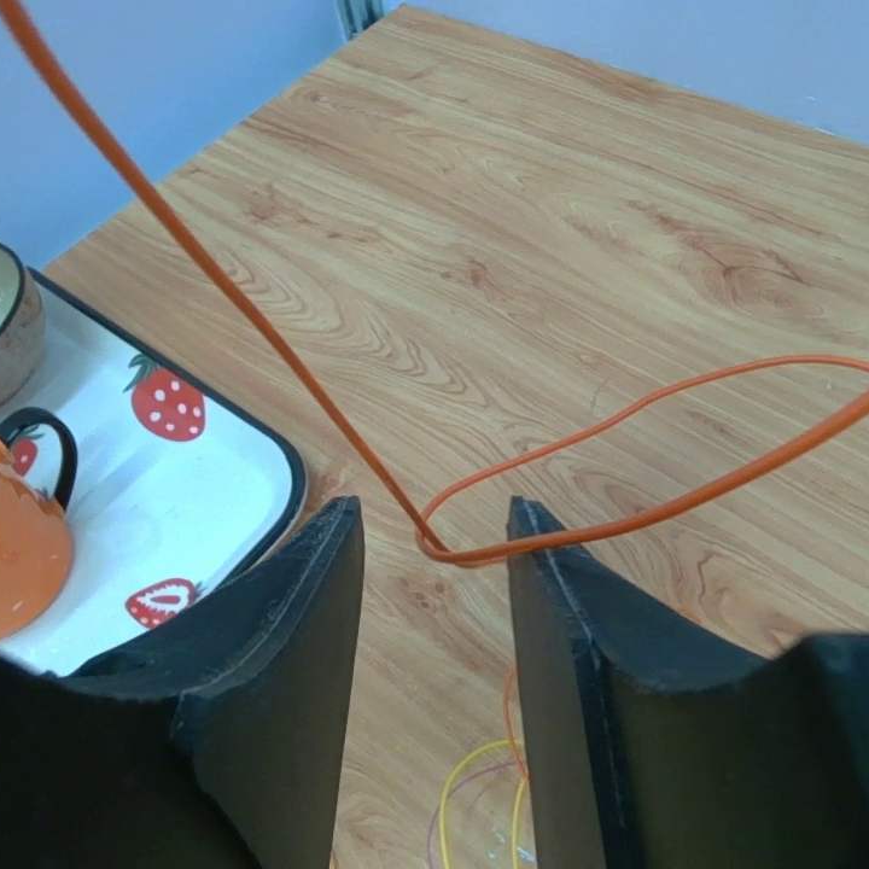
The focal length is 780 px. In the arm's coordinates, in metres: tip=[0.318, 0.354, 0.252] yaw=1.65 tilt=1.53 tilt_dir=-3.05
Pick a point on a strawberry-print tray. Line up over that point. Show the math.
Strawberry-print tray: pixel (209, 499)
Going straight down, the gripper lands at: (520, 796)
Error right in the picture ≈ -0.167 m
Error up in the picture ≈ 0.160 m
Picture right, in the arm's axes = (cos(yaw), sin(yaw)) = (cos(1.65), sin(1.65)) = (-0.079, 0.997)
Picture up, in the arm's axes = (-sin(yaw), cos(yaw)) = (-0.997, -0.079)
Move = error right × picture right + error up × picture up = -0.167 × (-0.079, 0.997) + 0.160 × (-0.997, -0.079) = (-0.146, -0.179) m
New position = tip + move = (0.318, 0.354) + (-0.146, -0.179) = (0.172, 0.175) m
Length of the move = √((-0.146)² + (-0.179)²) = 0.231 m
Lined up to begin with (within 0.02 m)? 0.231 ≥ 0.02, so no
